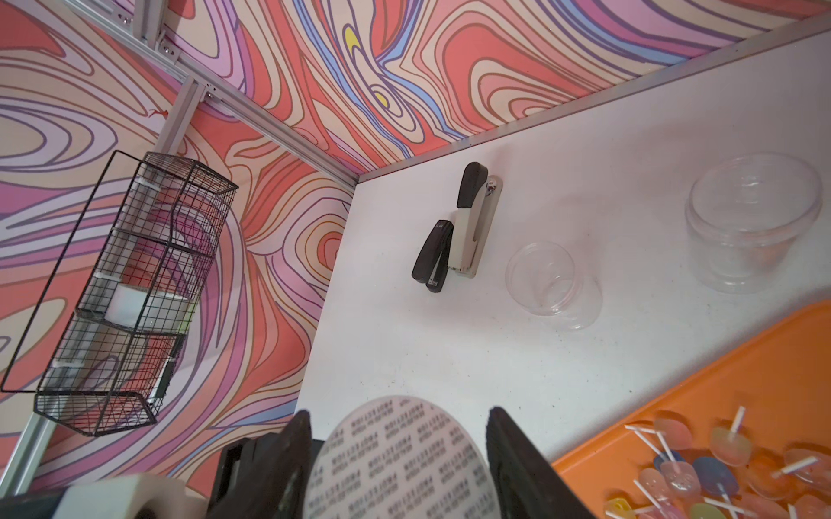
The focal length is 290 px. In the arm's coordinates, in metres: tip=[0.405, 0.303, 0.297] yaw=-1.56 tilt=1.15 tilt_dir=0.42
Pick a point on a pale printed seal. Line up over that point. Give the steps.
Pale printed seal: pixel (396, 458)
Going straight down, the gripper lands at: (403, 424)
Gap right in the picture ≈ 0.009 m (measured in the arm's xy plane; from this camera angle, the point appears left of the landing spot)
Gap up in the picture ≈ -0.008 m
Picture right, in the arm's axes = (cos(yaw), sin(yaw)) = (cos(-1.56), sin(-1.56)) = (0.011, -1.000)
Picture up, in the arm's axes = (-sin(yaw), cos(yaw)) = (1.000, 0.011)
Move = gap right * picture right + gap up * picture up = 0.009 * (0.011, -1.000) + (-0.008) * (1.000, 0.011) = (-0.008, -0.009) m
New position = tip + move = (0.405, 0.303) + (-0.008, -0.009) = (0.397, 0.294) m
Distance to move = sqrt((-0.008)^2 + (-0.009)^2) = 0.012 m
Lined up before moving (within 0.02 m)? 0.012 < 0.02, so yes
